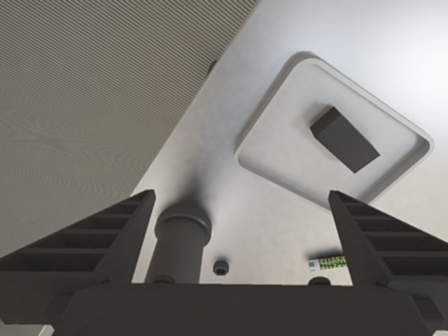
[request] Tell me the along-axis distance from the gripper's tips to the nut located at column 221, row 268. I need it in cm.
[reply] 21.6
[request] Along the gripper's pointing direction, how far is the fingertip plane from the block located at column 344, row 140? I need it in cm.
[reply] 19.5
[request] The block located at column 344, row 140, left or right of the fingertips, and how much? I need it in cm.
[reply] right 12.0
[request] How far in front of the end effector tip, along its axis, is the tray located at column 305, row 160? I need it in cm.
[reply] 22.3
